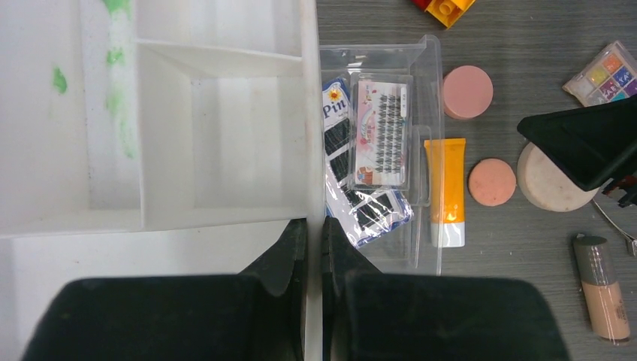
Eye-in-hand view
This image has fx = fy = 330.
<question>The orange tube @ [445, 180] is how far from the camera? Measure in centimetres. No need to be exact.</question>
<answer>Roughly 35 cm.</answer>
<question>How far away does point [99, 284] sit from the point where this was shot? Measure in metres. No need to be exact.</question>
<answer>Its depth is about 0.03 m.</answer>
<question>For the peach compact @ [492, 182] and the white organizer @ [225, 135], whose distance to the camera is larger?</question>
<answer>The peach compact, I'd say.</answer>
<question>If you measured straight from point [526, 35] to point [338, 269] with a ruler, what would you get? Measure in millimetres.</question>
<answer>The distance is about 399 mm.</answer>
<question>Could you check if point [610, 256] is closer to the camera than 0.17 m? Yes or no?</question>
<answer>No.</answer>
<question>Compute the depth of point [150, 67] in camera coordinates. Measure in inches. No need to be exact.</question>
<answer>The camera is 7 in from point [150, 67].</answer>
